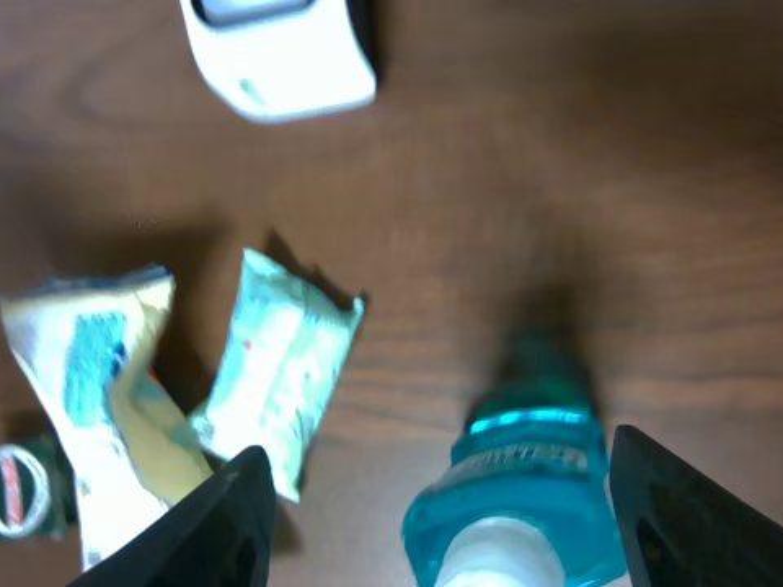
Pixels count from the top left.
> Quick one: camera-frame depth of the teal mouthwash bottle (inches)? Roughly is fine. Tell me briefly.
It's about 5 inches away.
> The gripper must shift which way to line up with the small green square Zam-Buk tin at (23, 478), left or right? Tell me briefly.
left
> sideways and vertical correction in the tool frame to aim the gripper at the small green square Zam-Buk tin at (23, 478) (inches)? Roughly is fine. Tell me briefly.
Move 10 inches left and 7 inches down.
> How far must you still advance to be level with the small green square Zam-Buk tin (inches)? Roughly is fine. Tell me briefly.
Estimated 7 inches.
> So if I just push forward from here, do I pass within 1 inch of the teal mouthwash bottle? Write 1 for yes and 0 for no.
0
